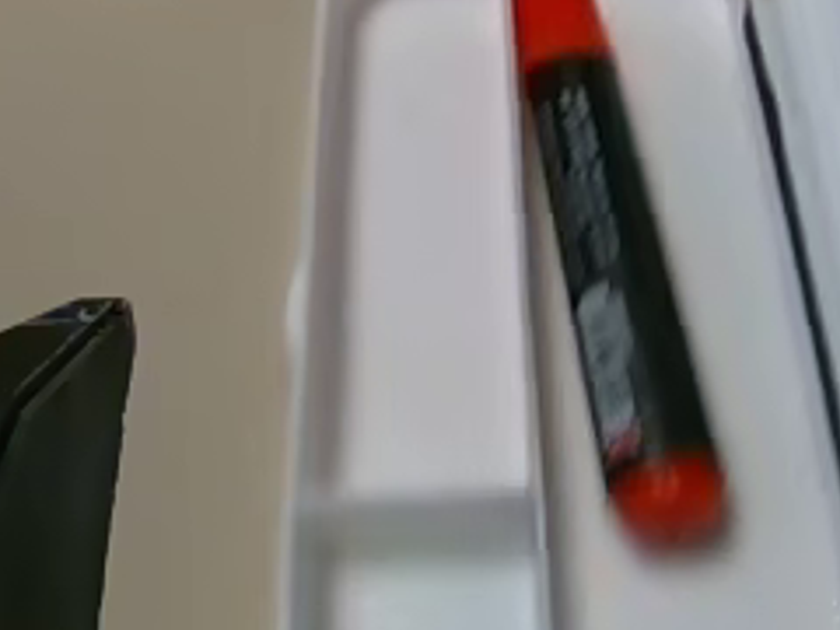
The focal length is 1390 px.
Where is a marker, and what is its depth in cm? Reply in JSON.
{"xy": [645, 411], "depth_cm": 21.0}
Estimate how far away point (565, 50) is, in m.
0.258
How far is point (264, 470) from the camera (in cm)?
22.4
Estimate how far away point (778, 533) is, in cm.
21.0
